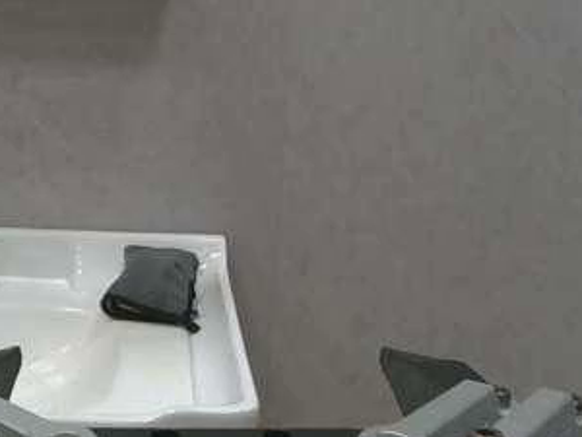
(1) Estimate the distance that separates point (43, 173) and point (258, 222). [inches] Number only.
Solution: 13
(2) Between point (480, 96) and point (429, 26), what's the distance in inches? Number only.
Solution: 5
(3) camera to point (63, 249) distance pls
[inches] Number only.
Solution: 42
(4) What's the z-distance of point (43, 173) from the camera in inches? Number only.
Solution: 41
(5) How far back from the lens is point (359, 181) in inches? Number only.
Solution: 45
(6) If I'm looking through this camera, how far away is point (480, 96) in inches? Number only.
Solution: 45
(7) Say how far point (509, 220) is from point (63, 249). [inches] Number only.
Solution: 26
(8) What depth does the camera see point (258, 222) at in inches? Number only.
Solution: 44
